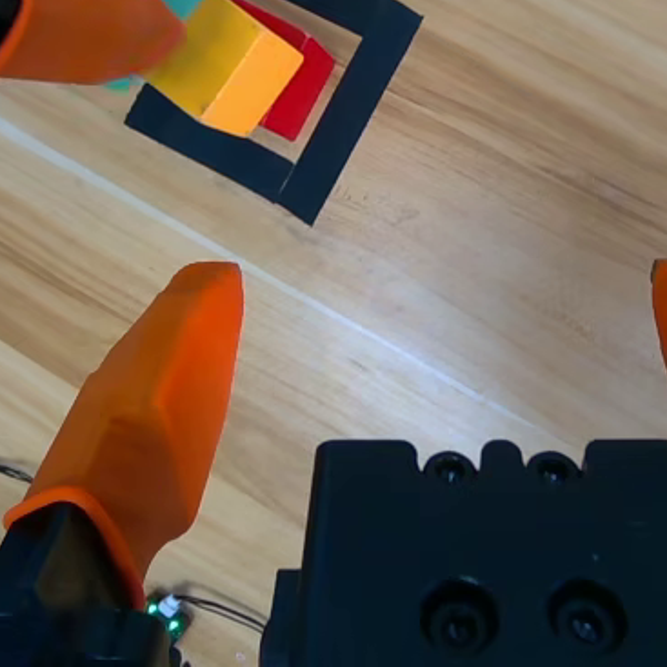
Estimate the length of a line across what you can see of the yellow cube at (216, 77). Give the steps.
Physical size ≈ 3.7 cm
Endpoints: (191, 113), (257, 22)
Size in the image = √((257 - 191)² + (113 - 22)²) = 112 px
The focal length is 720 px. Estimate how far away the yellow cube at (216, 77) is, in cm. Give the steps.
Depth = focal length × physical size / size in the image = 720 × 3.7 / 112 = 23.8 cm
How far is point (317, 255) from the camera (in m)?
0.311
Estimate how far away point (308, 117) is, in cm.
31.2
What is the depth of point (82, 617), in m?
0.077
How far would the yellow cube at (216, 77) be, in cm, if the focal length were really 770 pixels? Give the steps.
Depth = focal length × physical size / size in the image = 770 × 3.7 / 112 = 25.4 cm
